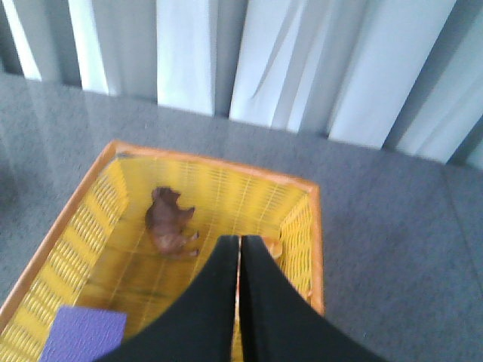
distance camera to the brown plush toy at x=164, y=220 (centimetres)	45.6
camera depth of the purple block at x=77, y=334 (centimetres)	32.1
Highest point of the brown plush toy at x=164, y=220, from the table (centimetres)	4.6
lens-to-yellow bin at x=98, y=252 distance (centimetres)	43.7
